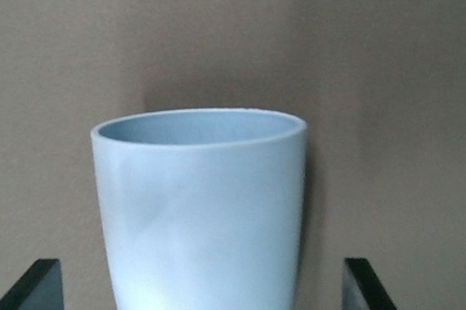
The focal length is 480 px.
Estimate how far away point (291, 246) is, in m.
0.197
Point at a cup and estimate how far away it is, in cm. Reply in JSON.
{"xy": [200, 185], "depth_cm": 16.1}
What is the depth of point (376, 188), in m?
0.219
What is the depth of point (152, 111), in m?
0.217
